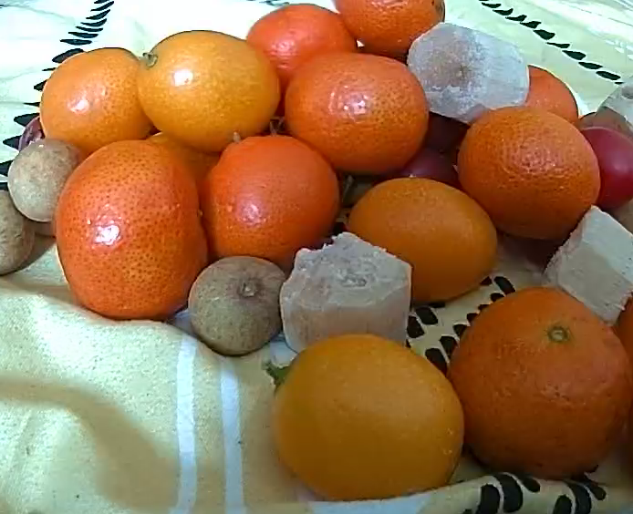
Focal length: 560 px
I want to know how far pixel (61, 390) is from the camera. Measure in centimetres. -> 11.0 centimetres.
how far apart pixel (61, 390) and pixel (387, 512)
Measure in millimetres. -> 73 millimetres.
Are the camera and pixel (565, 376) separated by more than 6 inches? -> No.
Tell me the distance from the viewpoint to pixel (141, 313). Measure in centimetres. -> 13.0 centimetres.
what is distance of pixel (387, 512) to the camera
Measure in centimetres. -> 9.0 centimetres.
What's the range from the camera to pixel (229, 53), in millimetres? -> 152 millimetres.
